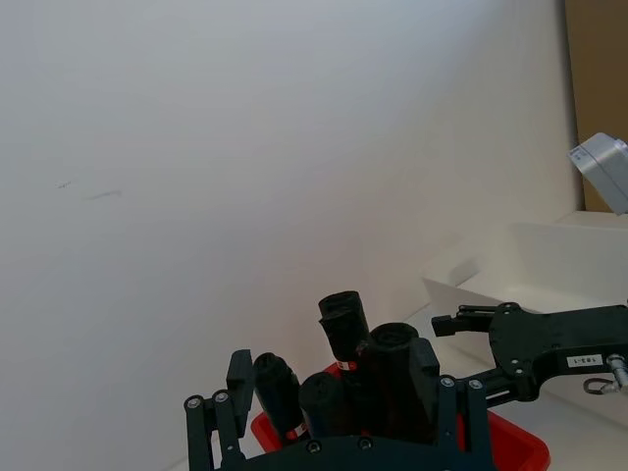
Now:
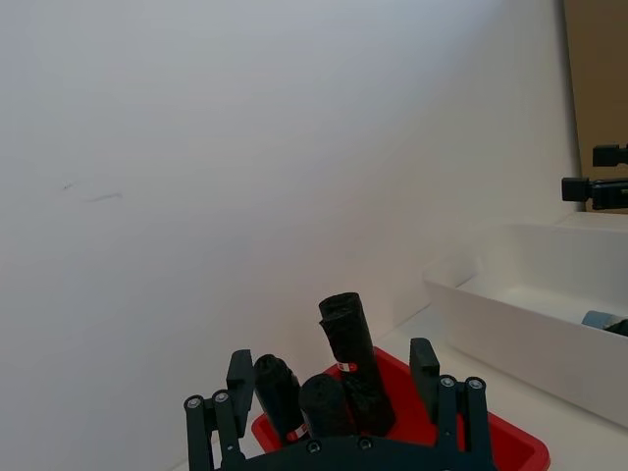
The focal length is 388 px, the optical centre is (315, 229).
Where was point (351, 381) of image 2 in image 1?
[351, 379]
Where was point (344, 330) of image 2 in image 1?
[344, 328]
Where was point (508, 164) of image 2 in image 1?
[509, 162]
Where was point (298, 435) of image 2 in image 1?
[298, 433]
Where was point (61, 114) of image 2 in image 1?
[59, 111]
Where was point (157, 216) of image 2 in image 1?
[156, 214]
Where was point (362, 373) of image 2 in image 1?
[362, 372]
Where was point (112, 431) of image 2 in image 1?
[111, 429]
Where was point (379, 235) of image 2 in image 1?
[379, 234]
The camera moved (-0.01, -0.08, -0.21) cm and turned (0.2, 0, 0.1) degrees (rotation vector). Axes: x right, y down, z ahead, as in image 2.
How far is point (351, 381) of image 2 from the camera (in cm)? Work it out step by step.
In image 1: (351, 379)
Lens distortion: small
Without the rotation = (351, 379) rotated by (-0.2, 0, -0.1) degrees = (351, 380)
Parallax in y = 380 - 381 = -1 px, too small to triangulate
Estimated depth ≈ 42.9 cm
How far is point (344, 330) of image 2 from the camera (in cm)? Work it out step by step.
In image 1: (344, 328)
Lens distortion: small
Without the rotation = (344, 328) rotated by (-0.2, 0, -0.1) degrees = (344, 329)
Parallax in y = 329 - 330 = -1 px, too small to triangulate
Estimated depth ≈ 41.6 cm
